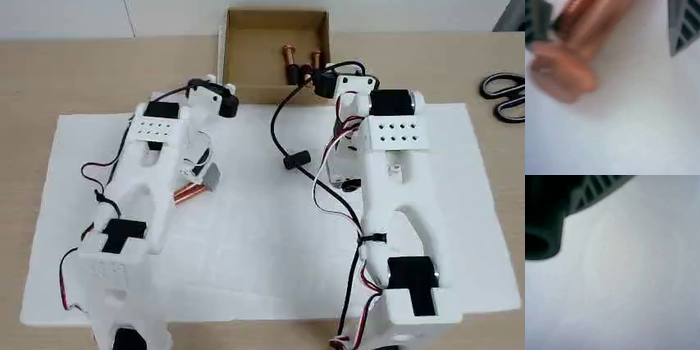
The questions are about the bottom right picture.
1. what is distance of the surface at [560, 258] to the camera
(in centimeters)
about 20.6 cm
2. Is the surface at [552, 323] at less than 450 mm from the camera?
yep
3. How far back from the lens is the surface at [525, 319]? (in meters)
about 0.242 m
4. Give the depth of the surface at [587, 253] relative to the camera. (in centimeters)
about 20.2 cm
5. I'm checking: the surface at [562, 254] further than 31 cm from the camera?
nope
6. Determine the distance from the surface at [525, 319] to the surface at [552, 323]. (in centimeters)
about 4.0 cm
